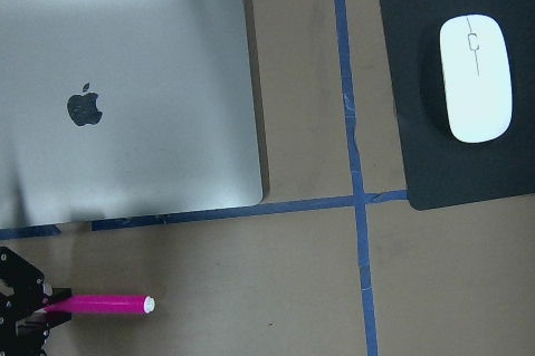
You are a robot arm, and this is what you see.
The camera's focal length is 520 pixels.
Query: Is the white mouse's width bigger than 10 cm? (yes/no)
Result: no
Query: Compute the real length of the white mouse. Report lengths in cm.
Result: around 11.3 cm
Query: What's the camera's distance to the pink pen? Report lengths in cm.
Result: around 46.1 cm
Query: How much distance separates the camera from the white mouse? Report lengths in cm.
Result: around 45.4 cm
